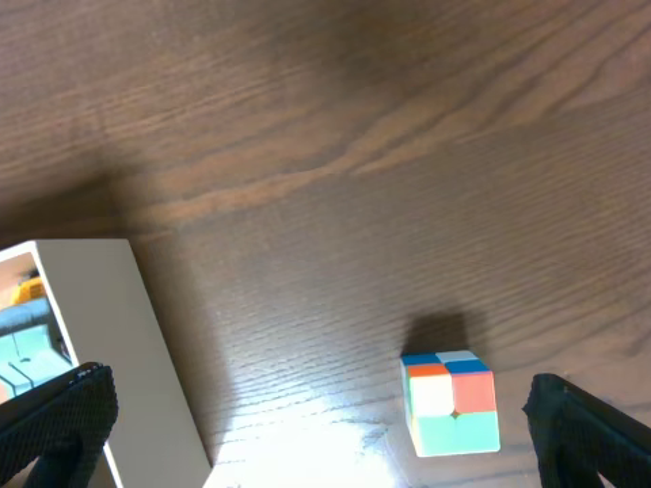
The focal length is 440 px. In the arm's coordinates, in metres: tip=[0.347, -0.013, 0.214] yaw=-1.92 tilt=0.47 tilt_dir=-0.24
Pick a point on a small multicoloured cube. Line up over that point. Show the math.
Small multicoloured cube: at (449, 393)
Spot straight below the gripper: (336, 301)
Gap right in the picture: about 0.069 m
Gap up in the picture: about -0.050 m
Picture right, in the arm's axes = (cos(yaw), sin(yaw)) = (cos(-1.92), sin(-1.92)) = (-0.342, -0.940)
Picture up, in the arm's axes = (-sin(yaw), cos(yaw)) = (0.940, -0.342)
Move = gap right * picture right + gap up * picture up = 0.069 * (-0.342, -0.940) + (-0.050) * (0.940, -0.342) = (-0.071, -0.048) m
Goal = tip + move = (0.347, -0.013) + (-0.071, -0.048) = (0.276, -0.061) m
Distance to move = sqrt((-0.071)^2 + (-0.048)^2) = 0.086 m
Already lined up (within 0.02 m)? 0.086 >= 0.02, so no
